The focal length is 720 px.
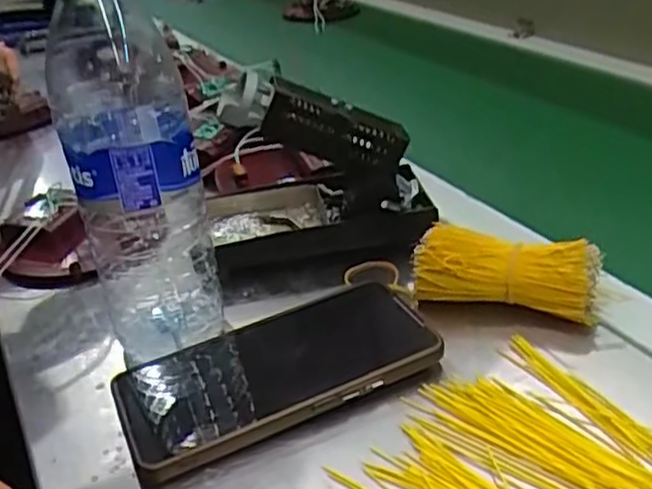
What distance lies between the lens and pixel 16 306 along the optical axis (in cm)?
49.4

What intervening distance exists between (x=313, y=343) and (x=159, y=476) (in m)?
0.223

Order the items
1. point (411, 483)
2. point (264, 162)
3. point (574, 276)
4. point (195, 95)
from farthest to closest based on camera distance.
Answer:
point (195, 95)
point (264, 162)
point (574, 276)
point (411, 483)

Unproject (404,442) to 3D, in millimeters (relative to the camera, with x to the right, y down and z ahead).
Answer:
(37, 93, 338)

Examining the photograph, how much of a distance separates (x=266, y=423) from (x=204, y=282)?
0.334 ft

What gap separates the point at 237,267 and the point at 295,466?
0.544 ft

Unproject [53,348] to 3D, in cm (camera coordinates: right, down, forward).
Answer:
(-16.4, 6.3, 43.5)

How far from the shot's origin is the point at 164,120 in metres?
0.346

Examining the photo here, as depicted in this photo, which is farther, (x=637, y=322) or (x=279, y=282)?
(x=279, y=282)

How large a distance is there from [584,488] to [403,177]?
0.262 m

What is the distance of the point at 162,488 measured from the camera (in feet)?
1.089

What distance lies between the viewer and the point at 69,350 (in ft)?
1.405

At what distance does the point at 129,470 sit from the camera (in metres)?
0.347

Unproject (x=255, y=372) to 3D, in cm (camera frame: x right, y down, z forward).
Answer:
(-5.3, 9.6, 54.1)

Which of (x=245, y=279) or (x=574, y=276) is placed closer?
(x=574, y=276)

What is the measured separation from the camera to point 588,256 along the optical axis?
39.4 cm

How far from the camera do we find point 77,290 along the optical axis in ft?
1.617

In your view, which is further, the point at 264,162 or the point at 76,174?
the point at 264,162

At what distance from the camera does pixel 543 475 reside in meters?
0.307

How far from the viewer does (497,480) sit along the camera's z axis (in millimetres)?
311

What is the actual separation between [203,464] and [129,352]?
0.347 ft

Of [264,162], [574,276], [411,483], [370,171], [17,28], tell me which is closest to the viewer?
[411,483]

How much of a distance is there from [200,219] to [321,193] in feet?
0.511
